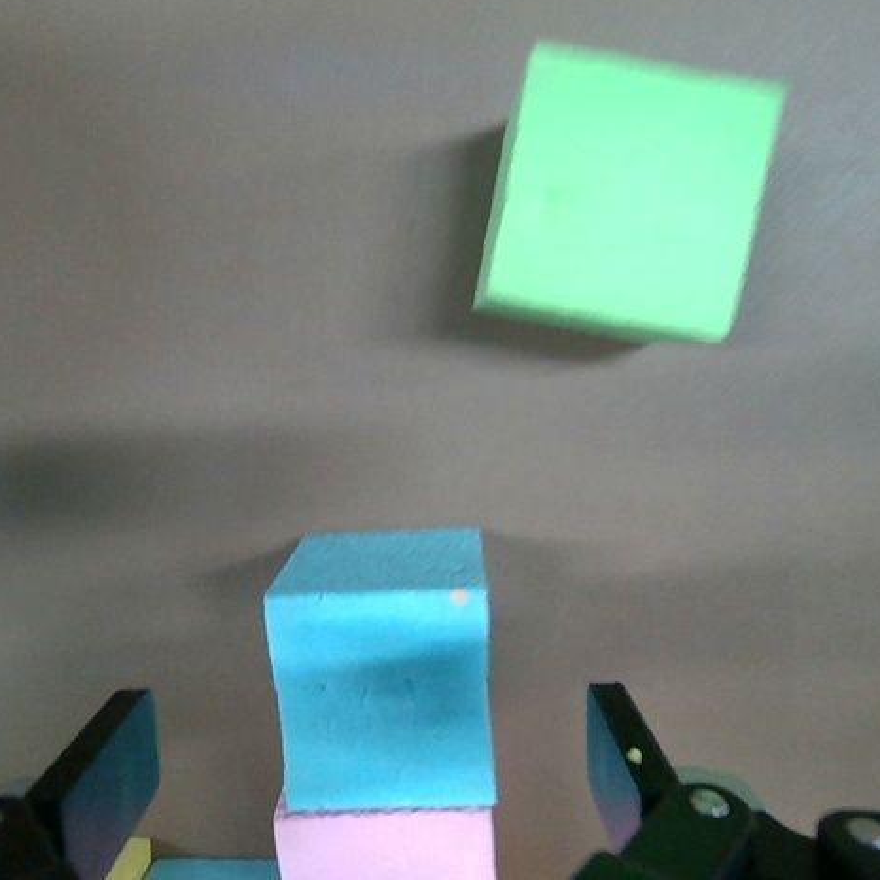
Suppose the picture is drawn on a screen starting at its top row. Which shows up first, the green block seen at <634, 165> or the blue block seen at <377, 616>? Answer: the green block
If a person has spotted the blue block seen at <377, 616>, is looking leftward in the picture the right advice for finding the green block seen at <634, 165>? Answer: no
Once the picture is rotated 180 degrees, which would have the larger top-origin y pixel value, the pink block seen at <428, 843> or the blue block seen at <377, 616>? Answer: the blue block
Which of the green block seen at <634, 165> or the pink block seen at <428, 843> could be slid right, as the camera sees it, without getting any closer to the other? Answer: the green block
